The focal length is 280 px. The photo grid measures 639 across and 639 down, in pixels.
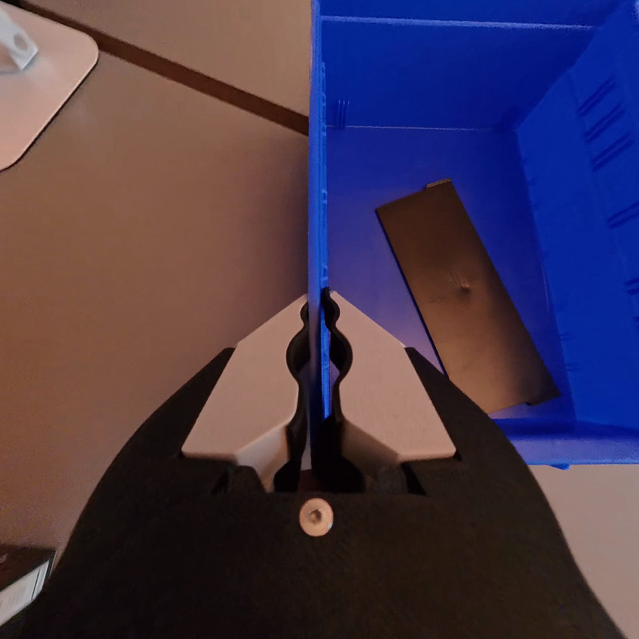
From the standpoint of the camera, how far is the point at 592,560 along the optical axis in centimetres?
19.1

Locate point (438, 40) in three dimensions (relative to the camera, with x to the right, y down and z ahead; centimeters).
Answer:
(8.6, -20.2, 20.6)

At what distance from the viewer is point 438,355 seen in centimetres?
21.7

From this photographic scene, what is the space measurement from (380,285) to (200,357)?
5.93 inches

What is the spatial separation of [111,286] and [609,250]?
14.09 inches

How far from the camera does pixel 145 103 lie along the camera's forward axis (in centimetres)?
26.5

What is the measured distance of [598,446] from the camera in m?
0.154

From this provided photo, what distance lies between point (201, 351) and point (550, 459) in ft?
0.736

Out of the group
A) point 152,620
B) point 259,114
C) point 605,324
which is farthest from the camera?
point 259,114

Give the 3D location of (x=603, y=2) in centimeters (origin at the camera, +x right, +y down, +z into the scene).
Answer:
(18.4, -20.6, 18.6)

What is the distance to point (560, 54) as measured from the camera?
211mm

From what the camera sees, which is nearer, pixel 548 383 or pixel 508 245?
pixel 548 383

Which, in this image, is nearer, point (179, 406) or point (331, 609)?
point (331, 609)

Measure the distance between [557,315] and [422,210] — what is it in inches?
5.31

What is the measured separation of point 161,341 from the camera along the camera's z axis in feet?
0.707

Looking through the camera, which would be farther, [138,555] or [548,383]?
[548,383]

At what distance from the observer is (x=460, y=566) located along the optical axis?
0.144 ft

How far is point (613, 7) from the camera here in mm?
188

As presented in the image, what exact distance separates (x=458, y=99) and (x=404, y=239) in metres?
0.132

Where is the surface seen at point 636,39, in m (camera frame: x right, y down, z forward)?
(0.194, -0.172, 0.175)

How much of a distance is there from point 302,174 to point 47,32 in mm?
288

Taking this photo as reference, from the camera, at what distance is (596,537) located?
194mm

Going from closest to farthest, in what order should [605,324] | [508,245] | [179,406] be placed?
[179,406] < [605,324] < [508,245]
